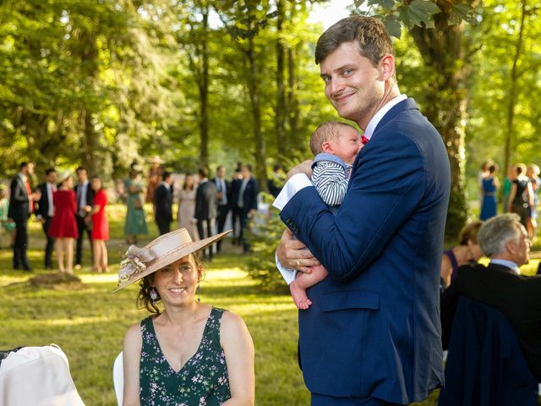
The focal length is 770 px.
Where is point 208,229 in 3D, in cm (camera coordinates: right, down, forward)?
(-142, 61, 1759)

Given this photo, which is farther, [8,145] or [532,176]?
[8,145]

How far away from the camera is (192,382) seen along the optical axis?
11.9 ft

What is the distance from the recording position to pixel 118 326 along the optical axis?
9.77m

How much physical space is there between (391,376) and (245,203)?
16.8 m

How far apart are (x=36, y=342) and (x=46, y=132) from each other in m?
16.8

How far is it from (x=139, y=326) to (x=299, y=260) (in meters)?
1.48

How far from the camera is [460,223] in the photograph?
1706cm

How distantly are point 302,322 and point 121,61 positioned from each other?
24302 mm

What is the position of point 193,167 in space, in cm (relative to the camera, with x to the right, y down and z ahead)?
(-310, -146, 3130)

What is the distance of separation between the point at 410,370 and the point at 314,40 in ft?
74.8

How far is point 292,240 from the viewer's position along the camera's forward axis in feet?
8.57

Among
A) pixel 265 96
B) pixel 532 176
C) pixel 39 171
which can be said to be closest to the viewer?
pixel 532 176

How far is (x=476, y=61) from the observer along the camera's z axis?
115 ft

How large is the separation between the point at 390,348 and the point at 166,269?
1.73 meters

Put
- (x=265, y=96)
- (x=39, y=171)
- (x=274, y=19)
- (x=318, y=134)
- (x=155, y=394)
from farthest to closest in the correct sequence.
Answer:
(x=265, y=96)
(x=39, y=171)
(x=274, y=19)
(x=155, y=394)
(x=318, y=134)

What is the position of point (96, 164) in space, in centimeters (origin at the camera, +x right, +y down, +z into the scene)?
(-588, -130, 2612)

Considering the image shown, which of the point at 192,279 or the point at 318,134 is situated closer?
the point at 318,134

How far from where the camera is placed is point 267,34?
2847 centimetres

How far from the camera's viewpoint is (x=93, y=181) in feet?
49.5

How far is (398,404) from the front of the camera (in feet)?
7.79

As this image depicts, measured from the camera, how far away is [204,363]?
3.64 meters

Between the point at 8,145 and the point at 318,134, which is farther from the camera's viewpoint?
the point at 8,145
